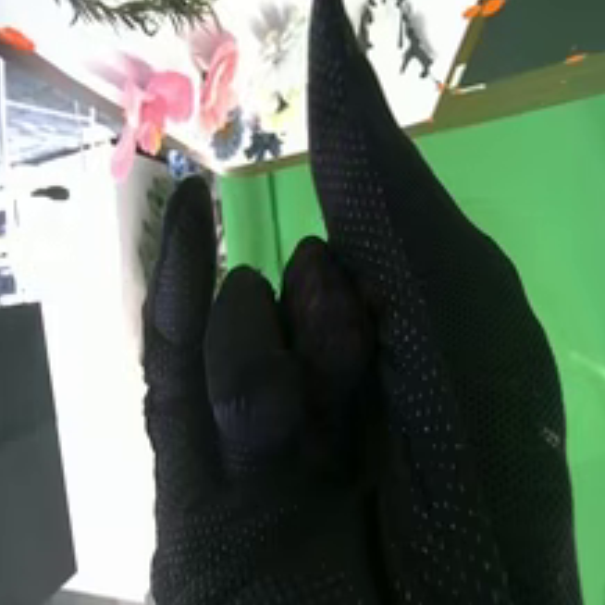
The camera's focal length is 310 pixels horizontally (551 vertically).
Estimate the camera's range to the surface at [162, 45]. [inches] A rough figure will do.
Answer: 9 inches.
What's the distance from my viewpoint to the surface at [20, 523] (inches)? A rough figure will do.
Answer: 24 inches.
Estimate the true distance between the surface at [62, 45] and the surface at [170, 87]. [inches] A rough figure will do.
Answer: 3 inches.
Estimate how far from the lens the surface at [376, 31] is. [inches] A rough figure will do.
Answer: 10 inches.
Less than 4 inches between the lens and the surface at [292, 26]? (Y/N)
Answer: N.
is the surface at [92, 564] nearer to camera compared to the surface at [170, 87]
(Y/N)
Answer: N.
